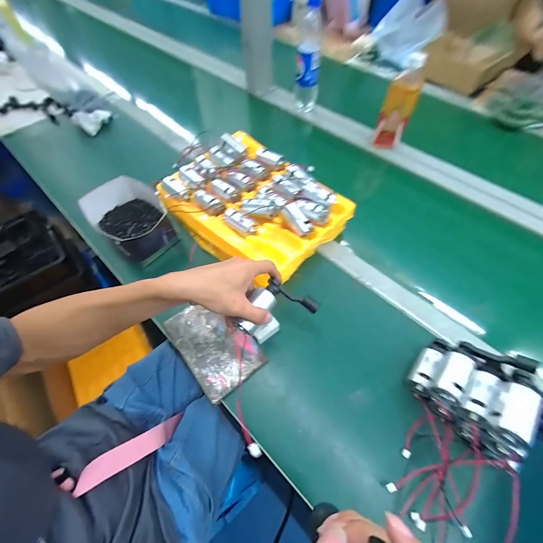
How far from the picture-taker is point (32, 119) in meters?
0.726

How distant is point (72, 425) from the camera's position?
419 mm

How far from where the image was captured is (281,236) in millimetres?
456

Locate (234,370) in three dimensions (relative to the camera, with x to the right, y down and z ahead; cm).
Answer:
(-5.4, 14.4, 37.3)

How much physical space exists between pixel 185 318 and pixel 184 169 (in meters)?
0.310

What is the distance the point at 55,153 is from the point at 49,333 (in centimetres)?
78.7

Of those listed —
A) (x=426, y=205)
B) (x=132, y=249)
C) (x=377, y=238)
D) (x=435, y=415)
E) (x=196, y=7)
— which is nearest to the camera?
(x=435, y=415)

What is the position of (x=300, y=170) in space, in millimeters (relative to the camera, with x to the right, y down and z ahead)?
(57, -199, 503)

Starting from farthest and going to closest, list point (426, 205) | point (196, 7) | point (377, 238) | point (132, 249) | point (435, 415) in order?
1. point (196, 7)
2. point (377, 238)
3. point (426, 205)
4. point (132, 249)
5. point (435, 415)

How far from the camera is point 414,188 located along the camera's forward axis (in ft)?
2.149

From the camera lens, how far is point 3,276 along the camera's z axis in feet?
2.268

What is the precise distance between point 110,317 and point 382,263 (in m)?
0.683

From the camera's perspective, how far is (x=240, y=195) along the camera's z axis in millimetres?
497

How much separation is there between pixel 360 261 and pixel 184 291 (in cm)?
33.4

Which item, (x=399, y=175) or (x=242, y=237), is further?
(x=399, y=175)

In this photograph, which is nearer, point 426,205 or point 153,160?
point 426,205

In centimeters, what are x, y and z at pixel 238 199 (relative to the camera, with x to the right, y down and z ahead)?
(-6.4, -13.9, 49.8)

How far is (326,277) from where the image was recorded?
1.528ft

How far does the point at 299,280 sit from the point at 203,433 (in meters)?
0.307

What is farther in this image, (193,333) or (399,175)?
(399,175)

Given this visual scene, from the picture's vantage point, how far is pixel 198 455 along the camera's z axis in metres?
0.407

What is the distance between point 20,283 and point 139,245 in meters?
0.511

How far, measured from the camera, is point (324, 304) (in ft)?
1.480
